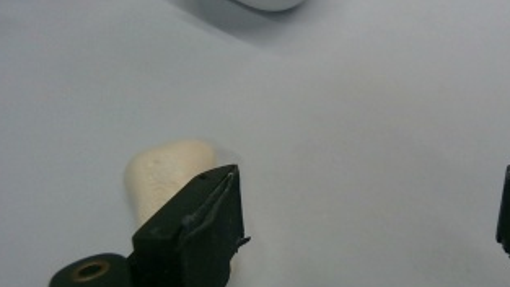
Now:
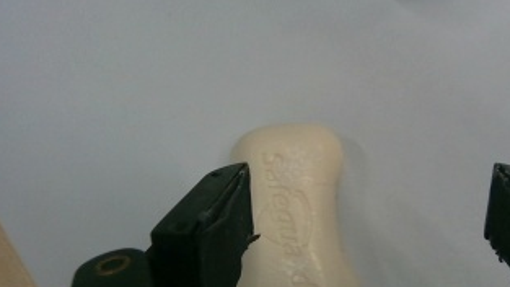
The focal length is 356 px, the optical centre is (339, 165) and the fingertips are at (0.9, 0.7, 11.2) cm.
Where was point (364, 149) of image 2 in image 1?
[239, 154]
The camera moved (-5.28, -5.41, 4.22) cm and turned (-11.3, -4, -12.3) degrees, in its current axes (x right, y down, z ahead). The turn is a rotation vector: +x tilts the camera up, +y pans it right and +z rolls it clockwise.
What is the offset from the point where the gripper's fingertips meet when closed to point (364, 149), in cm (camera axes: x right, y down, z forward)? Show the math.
Same point in image 1: (239, 154)
Lens distortion: small
Without the rotation = (239, 154) rotated by (11.3, 4, 12.3) degrees = (275, 65)
Disparity in x = 275 - 364 = -89 px
Pixels from centre = 275 - 339 = -64 px
Depth = (focal length · move right - pixels from centre · move ahead) / disparity = (356 · (-5.28) - (-64) · 4.22) / (-89) = (-1879.68 - (-270.08)) / (-89) = -1609.6 / (-89) = 18.1 cm
Right of the camera = (x - centre x) · depth / focal length = (364 - 339) · 18.1 / 356 = 1.3 cm
Down from the camera = (y - centre y) · depth / focal length = (149 - 165) · 18.1 / 356 = -0.8 cm
From the fingertips = (right, down, depth) - fingertips = (1.3, -0.8, 18.1) - (0.9, 0.7, 11.2) = (0.4, -1.5, 6.9) cm
Would the fingertips close on that exact spot? no
